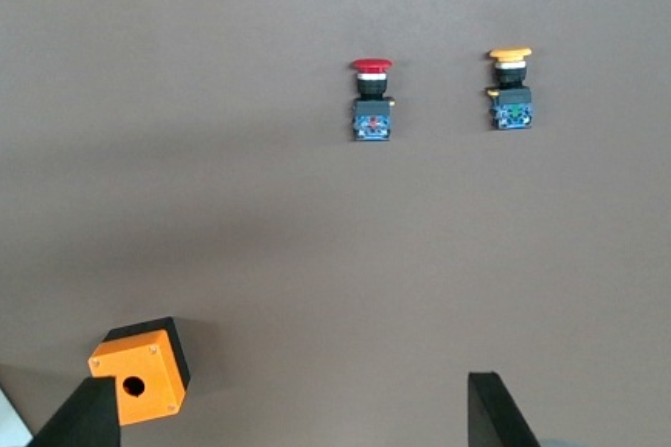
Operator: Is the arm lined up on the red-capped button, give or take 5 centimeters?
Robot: no
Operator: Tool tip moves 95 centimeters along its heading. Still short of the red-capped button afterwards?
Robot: no
